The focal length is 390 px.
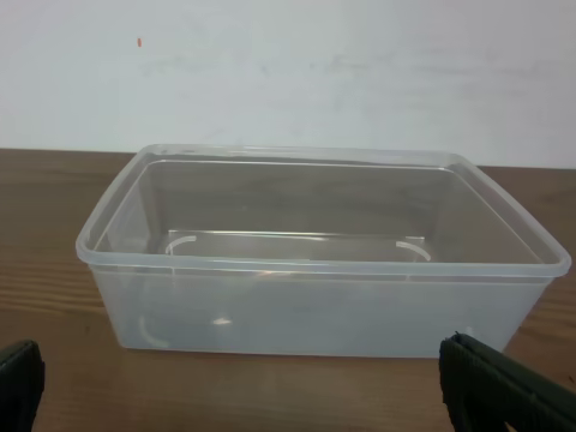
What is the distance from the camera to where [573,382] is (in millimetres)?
297

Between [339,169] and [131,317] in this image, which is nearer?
[131,317]

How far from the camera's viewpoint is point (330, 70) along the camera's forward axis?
1.738 ft

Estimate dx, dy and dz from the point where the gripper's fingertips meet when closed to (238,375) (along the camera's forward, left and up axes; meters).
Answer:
(0.182, 0.027, -0.080)

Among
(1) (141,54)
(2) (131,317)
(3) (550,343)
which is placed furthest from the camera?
(1) (141,54)

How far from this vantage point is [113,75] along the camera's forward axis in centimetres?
52.0

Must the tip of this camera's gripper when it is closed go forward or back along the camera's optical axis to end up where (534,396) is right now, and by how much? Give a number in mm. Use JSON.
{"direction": "back", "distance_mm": 27}

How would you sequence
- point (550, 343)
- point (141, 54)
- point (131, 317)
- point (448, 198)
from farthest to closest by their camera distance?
point (141, 54), point (448, 198), point (550, 343), point (131, 317)

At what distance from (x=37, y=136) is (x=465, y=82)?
0.626 meters

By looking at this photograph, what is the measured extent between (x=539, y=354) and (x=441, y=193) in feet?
0.522

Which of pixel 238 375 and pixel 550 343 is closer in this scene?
pixel 238 375

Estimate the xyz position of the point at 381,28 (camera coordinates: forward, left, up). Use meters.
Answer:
(0.506, -0.117, 0.239)

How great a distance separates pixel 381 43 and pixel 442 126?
0.152 metres

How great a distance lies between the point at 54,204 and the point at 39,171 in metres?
0.116

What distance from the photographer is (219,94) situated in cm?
53.9

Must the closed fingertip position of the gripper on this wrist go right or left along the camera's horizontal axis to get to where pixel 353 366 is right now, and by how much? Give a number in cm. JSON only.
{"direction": "right", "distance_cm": 5.7}

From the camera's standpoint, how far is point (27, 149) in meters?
0.582

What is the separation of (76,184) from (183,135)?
16.5cm

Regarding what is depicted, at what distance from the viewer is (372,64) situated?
1.731 feet

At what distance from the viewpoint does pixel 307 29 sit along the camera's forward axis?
0.501 metres

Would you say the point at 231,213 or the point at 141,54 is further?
the point at 141,54

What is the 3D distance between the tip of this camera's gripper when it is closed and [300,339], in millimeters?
196

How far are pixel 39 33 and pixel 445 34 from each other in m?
0.531

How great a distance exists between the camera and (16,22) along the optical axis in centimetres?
47.8

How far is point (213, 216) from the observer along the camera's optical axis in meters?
0.415

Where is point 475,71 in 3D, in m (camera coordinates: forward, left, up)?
(0.539, -0.249, 0.193)

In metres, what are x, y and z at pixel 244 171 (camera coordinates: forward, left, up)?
(0.389, 0.045, 0.045)
